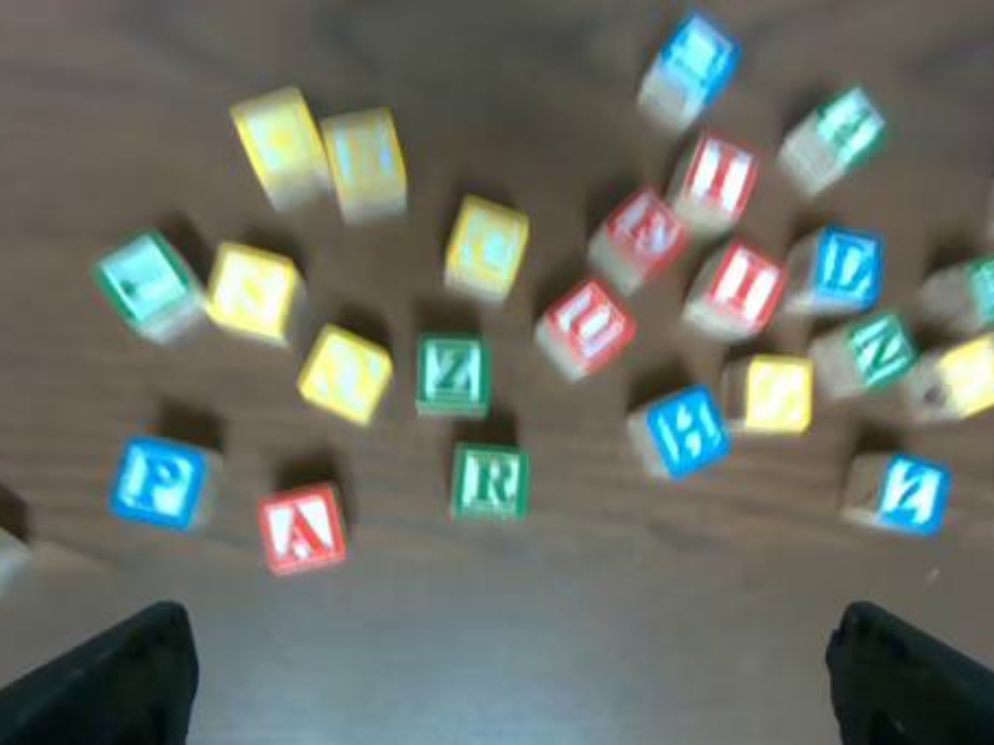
(1) More than 0.7 inches wide: is that true of the yellow cube near [344, 379]?
Solution: yes
(2) Tell me how far it is between the yellow cube near [344, 379] and the blue-lettered cube near [164, 479]. Report lengths in inches.
Solution: ~3.1 inches
